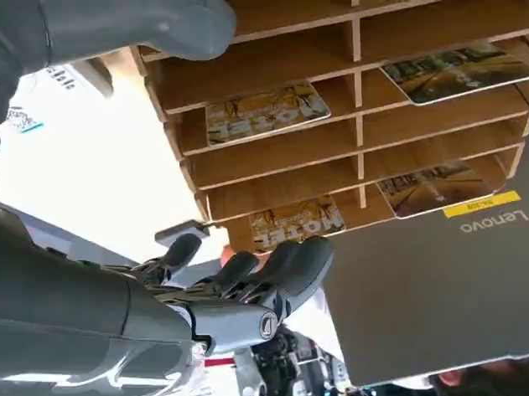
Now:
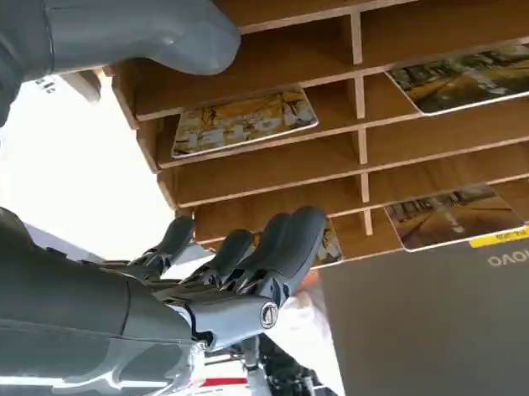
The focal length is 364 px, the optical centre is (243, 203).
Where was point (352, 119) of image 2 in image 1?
[351, 108]
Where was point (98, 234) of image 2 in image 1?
[96, 222]
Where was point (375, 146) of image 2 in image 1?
[369, 131]
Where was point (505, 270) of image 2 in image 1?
[475, 235]
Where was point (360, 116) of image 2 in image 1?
[358, 105]
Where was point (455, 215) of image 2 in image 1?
[437, 187]
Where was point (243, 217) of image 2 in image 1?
[254, 197]
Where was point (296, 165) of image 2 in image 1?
[301, 149]
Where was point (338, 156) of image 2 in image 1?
[338, 140]
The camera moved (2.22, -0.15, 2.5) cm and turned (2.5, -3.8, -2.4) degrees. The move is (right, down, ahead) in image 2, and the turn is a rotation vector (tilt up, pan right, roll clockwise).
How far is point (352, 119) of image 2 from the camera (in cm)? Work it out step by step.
Same point in image 1: (351, 108)
Lens distortion: small
With the camera's turn undone = (351, 108) rotated by (-2.5, 3.8, 2.4) degrees = (380, 128)
Parallax in x = 380 - 352 = 28 px
Pixels from centre = 380 - 243 = 137 px
Depth = (focal length * move right - pixels from centre * move ahead) / parallax = (364 * 2.22 - 137 * 2.5) / 28 = (808.08 - 342.5) / 28 = 465.58 / 28 = 16.6 cm
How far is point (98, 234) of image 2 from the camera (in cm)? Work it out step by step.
Same point in image 1: (96, 222)
Lens distortion: small
With the camera's turn undone = (96, 222) rotated by (-2.5, 3.8, 2.4) degrees = (122, 232)
Parallax in x = 122 - 98 = 24 px
Pixels from centre = 122 - 243 = -121 px
Depth = (focal length * move right - pixels from centre * move ahead) / parallax = (364 * 2.22 - (-121) * 2.5) / 24 = (808.08 - (-302.5)) / 24 = 1110.58 / 24 = 46.3 cm
